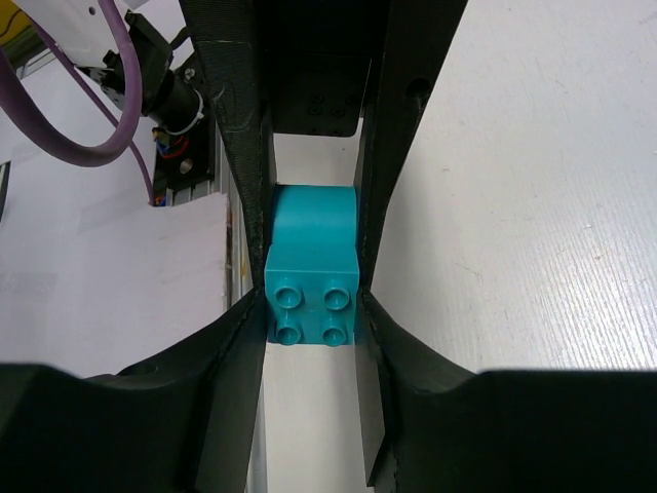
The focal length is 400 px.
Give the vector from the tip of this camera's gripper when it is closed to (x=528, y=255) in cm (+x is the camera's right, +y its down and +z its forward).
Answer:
(16.1, -1.5, 16.0)

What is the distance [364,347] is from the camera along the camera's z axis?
109 mm

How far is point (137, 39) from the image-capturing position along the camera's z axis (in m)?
0.40

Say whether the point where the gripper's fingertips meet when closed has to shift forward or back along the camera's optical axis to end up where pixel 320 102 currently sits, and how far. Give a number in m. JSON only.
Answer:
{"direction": "forward", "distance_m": 0.020}

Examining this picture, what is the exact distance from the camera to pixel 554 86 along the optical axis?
1.111 feet

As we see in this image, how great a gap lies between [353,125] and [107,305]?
454mm

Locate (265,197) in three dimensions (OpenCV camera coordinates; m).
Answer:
(-0.022, -0.019, 0.142)

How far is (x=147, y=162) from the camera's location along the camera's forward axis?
0.55m

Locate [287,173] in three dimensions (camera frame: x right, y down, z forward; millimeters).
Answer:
(-45, -87, 441)

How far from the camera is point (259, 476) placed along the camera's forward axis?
0.35 meters

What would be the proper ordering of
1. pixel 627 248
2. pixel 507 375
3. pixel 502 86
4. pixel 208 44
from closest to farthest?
1. pixel 507 375
2. pixel 208 44
3. pixel 627 248
4. pixel 502 86

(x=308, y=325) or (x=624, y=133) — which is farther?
(x=624, y=133)

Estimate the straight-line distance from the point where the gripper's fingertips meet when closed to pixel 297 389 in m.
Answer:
0.24

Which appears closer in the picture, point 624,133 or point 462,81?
point 624,133

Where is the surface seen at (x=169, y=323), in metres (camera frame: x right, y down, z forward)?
(-0.178, 0.079, 0.449)

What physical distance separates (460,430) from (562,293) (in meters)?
0.29

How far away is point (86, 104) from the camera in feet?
2.23

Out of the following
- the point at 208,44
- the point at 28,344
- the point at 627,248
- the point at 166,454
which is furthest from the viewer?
the point at 28,344

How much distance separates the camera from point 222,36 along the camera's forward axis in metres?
0.12

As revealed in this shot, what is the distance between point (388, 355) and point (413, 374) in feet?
0.04

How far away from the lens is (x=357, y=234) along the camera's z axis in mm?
149

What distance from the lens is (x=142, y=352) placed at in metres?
0.46

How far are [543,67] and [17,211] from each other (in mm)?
799

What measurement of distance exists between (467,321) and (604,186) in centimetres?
14.4

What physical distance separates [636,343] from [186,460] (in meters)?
0.30

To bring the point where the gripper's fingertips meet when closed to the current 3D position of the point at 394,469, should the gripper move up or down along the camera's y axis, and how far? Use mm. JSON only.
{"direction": "down", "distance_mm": 22}

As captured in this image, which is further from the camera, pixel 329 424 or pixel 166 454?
pixel 329 424
